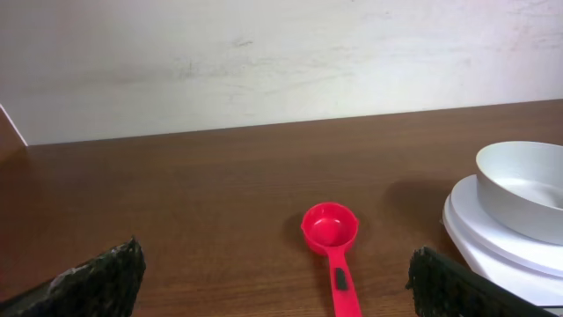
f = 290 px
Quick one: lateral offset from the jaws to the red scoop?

right by 5.3 centimetres

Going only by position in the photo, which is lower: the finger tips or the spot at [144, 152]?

the finger tips

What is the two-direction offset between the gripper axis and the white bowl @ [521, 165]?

right by 26.3 centimetres; down by 7.1 centimetres

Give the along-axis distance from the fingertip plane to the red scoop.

around 18.6 centimetres

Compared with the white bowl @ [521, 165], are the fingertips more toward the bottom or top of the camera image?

bottom

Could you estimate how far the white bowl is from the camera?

around 31.0 centimetres

